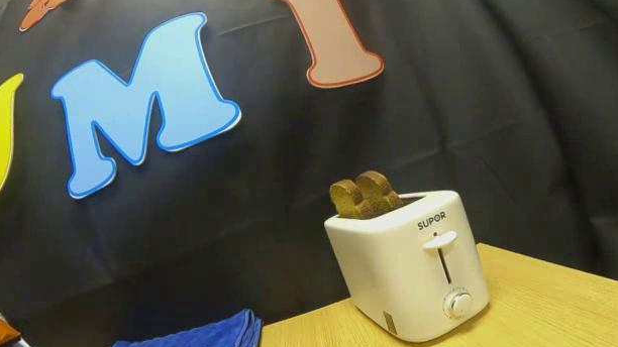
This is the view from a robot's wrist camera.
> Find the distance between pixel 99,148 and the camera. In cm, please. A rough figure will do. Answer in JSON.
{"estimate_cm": 48}
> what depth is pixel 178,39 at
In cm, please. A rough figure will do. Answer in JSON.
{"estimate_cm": 55}
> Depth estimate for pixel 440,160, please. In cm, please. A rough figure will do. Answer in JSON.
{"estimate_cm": 58}
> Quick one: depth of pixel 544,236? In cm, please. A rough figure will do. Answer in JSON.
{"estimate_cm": 46}
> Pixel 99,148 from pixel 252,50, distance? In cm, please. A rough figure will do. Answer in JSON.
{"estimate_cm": 34}
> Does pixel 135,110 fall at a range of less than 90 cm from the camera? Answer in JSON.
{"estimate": true}
